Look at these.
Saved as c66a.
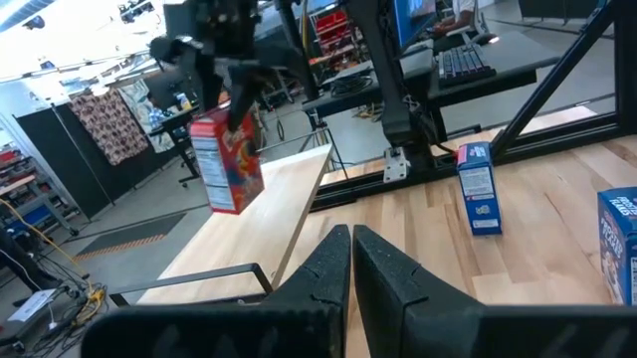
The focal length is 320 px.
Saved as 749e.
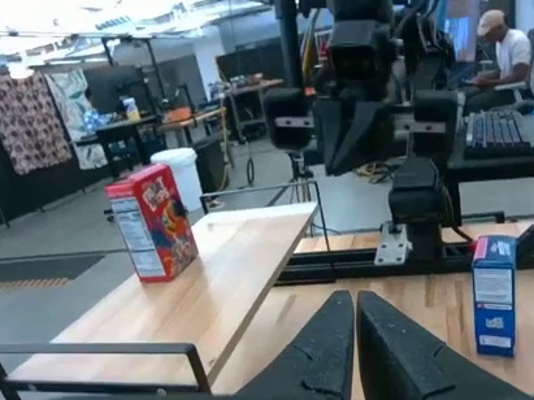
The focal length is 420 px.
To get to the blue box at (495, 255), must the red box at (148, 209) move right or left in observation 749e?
Right.
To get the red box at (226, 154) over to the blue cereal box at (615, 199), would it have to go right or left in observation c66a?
Right.
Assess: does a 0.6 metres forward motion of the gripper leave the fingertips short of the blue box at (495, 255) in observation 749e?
No.
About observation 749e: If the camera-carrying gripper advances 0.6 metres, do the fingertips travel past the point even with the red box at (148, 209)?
Yes.
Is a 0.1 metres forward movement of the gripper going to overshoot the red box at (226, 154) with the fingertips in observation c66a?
No.
